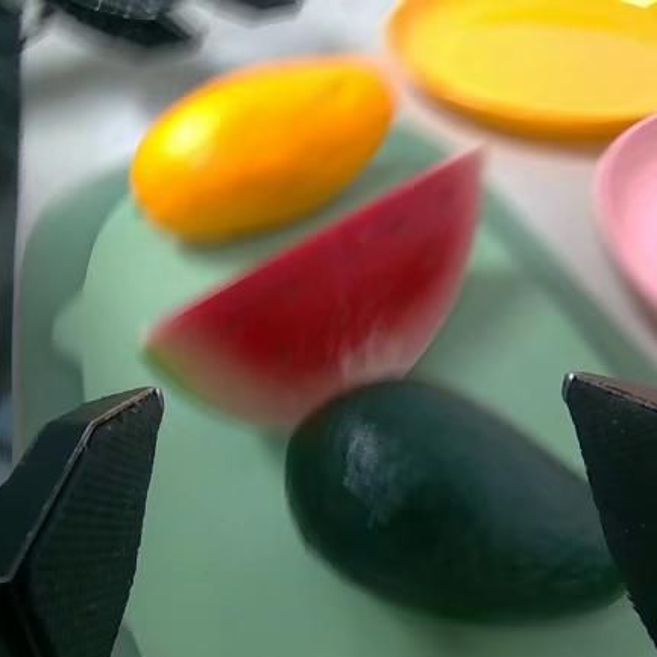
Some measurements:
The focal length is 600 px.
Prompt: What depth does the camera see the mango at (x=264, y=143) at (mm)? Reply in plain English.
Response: From the lens, the mango at (x=264, y=143) is about 218 millimeters away.

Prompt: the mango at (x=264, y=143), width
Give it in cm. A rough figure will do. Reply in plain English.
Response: The mango at (x=264, y=143) has a width of 6 centimeters.

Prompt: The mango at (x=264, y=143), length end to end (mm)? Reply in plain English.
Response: End to end, the mango at (x=264, y=143) spans about 110 millimeters.

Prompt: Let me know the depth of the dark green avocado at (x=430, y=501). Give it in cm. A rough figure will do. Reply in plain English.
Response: The distance from the camera to the dark green avocado at (x=430, y=501) is 13 centimeters.

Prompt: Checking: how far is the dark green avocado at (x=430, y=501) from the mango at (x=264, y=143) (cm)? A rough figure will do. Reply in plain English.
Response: The straight-line distance between the dark green avocado at (x=430, y=501) and the mango at (x=264, y=143) is 15 centimeters.

